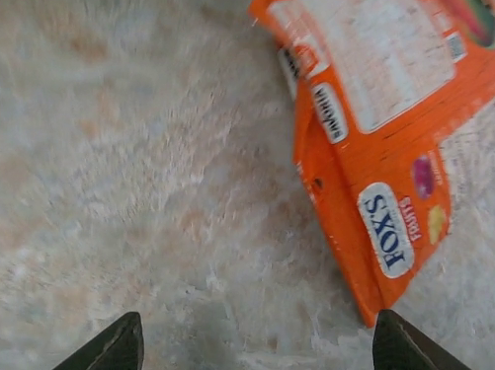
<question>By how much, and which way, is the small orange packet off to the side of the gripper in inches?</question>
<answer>right by 2.1</answer>
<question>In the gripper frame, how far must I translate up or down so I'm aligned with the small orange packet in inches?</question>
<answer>up by 2.2</answer>
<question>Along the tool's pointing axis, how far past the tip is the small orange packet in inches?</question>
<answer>3.6</answer>
